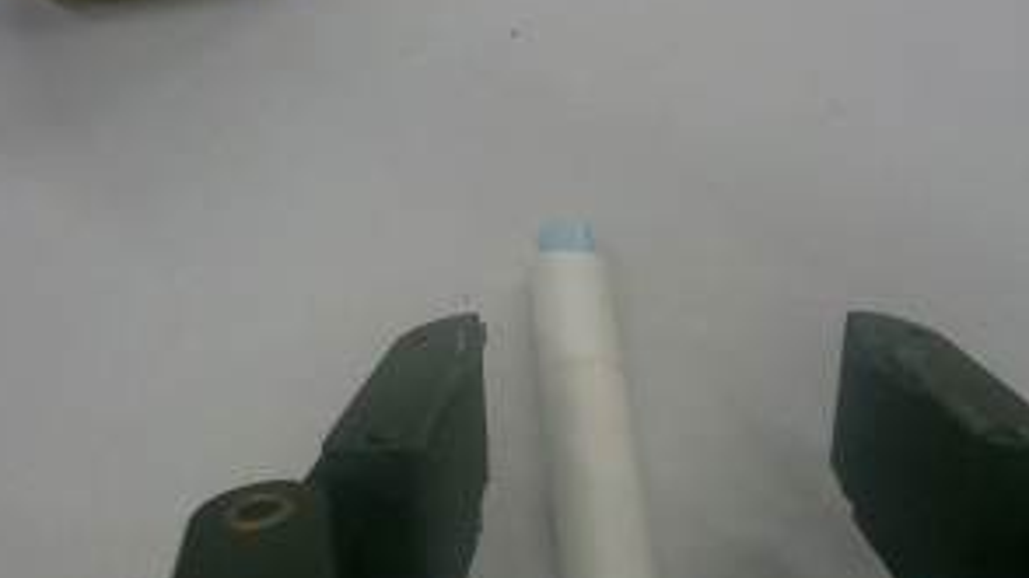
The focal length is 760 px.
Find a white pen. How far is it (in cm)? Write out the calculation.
Position in the image: (603, 520)
Endpoints: (555, 519), (645, 506)
Apparent size = √((645 − 555)² + (519 − 506)²) = 91 px
Physical size ≈ 1.3 cm
Distance = focal length × physical size ÷ apparent size = 760 × 1.3 ÷ 91 = 10.9 cm
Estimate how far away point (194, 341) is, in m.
0.129
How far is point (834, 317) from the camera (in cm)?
13.0
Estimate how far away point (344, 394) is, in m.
0.125
